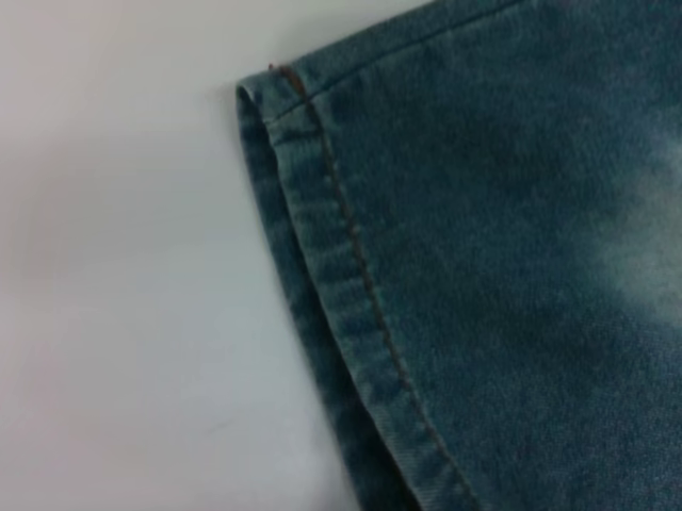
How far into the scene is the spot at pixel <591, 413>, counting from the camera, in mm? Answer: Maybe 213 mm.
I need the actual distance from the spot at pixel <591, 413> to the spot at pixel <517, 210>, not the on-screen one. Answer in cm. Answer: Close to 7.1 cm.
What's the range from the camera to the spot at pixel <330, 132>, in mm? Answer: Around 218 mm.
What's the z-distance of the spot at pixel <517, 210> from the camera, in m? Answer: It's roughly 0.217 m from the lens.
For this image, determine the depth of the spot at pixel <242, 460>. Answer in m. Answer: Depth: 0.213 m.
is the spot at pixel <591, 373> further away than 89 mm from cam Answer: Yes
